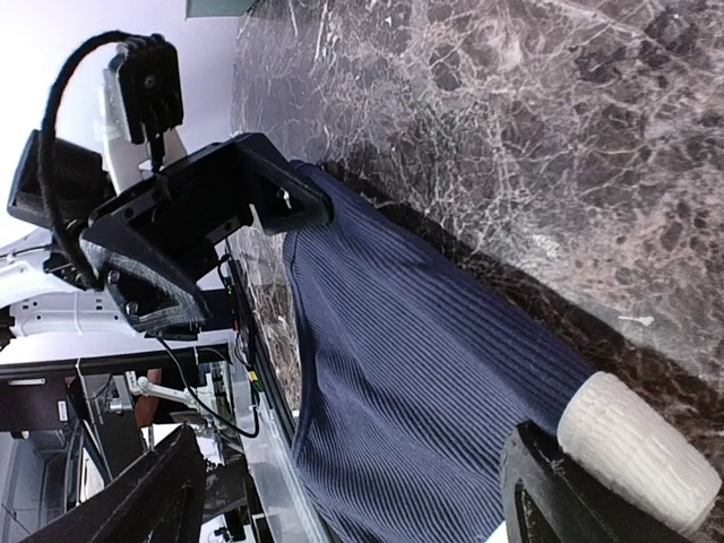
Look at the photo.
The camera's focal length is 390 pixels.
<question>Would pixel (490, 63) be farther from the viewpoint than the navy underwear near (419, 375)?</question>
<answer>Nope</answer>
